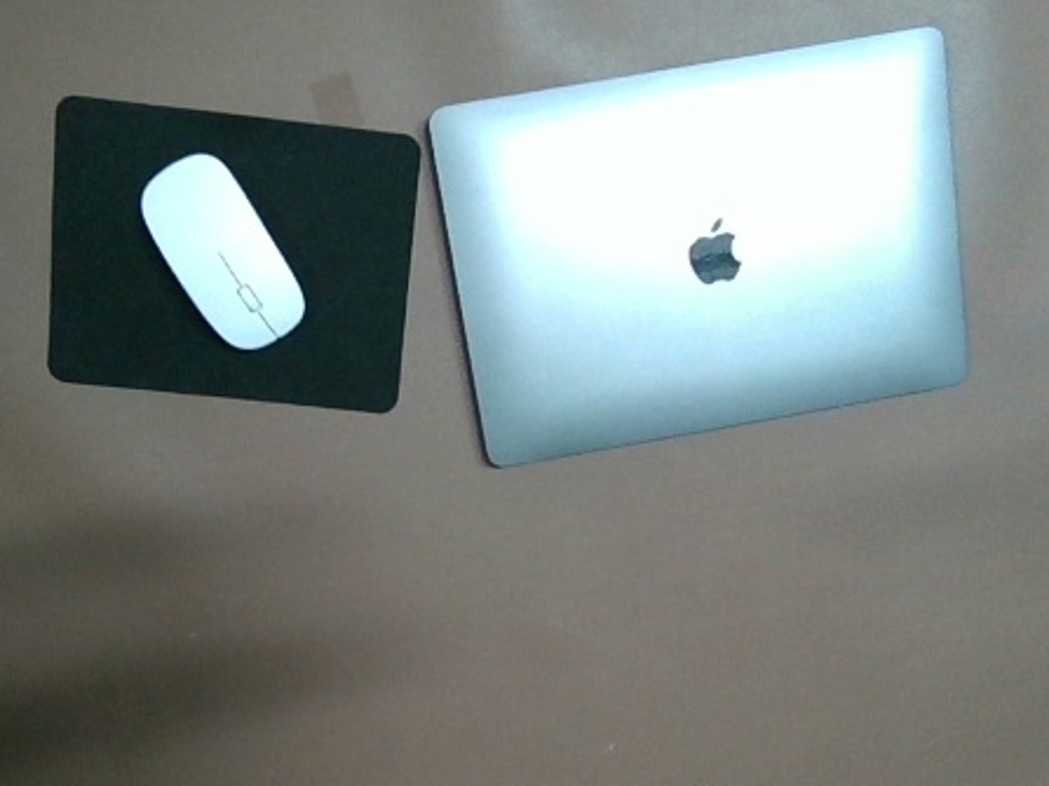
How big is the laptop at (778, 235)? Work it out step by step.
True span: about 30.1 cm
Edges: (457, 289), (953, 207)
Apparent span = sqrt((953 - 457)^2 + (289 - 207)^2) = 503 px
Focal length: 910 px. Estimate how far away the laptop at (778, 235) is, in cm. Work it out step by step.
Depth = focal length * true span / apparent span = 910 * 30.1 / 503 = 54.5 cm
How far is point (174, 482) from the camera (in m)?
0.55
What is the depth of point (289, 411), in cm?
54.6
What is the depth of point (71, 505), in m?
0.55
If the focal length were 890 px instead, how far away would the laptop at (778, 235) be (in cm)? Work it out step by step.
Depth = focal length * true span / apparent span = 890 * 30.1 / 503 = 53.3 cm
